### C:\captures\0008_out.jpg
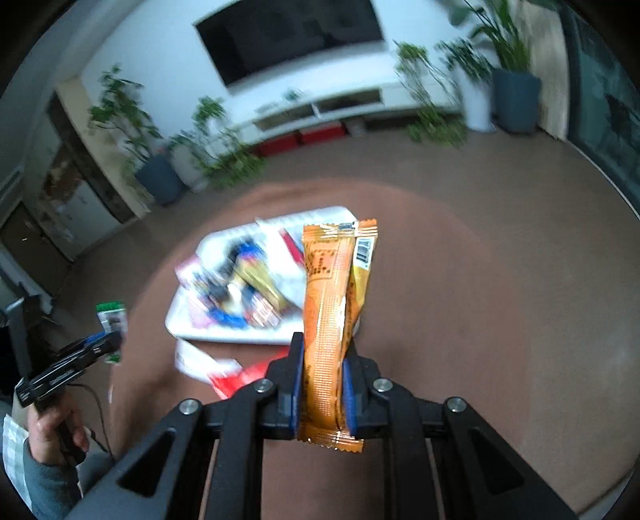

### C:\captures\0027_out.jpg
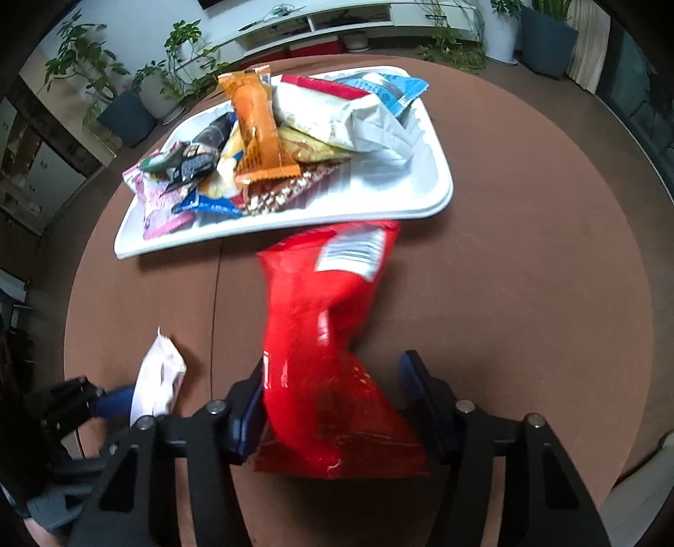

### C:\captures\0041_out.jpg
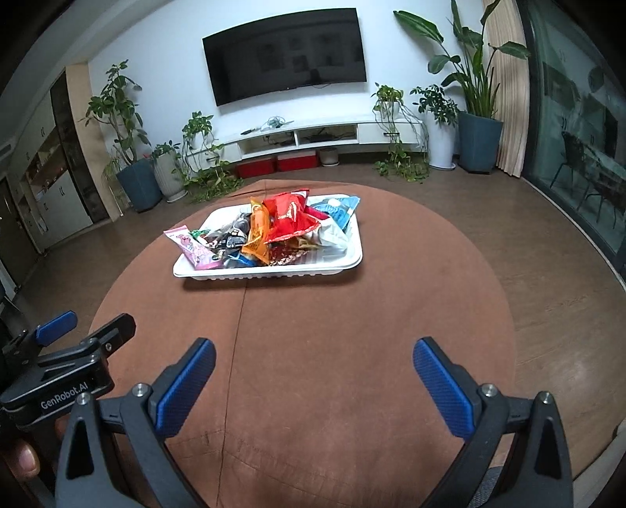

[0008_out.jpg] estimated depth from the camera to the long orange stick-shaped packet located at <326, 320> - 9.8 cm.
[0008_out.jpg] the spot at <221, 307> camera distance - 30.5 cm.
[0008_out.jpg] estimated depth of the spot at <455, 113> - 145.6 cm.
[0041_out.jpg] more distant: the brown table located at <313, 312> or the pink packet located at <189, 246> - The pink packet.
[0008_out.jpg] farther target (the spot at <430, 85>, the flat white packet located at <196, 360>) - The spot at <430, 85>.
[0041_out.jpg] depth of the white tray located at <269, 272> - 28.9 cm.
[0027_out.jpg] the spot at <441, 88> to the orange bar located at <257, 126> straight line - 21.2 cm.
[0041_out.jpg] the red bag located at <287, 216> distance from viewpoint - 31.1 cm.
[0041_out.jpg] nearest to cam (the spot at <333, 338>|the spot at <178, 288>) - The spot at <333, 338>.
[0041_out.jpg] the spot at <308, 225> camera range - 30.2 cm.
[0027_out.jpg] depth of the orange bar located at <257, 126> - 13.9 cm.
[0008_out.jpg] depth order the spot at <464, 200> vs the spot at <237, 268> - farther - The spot at <464, 200>.
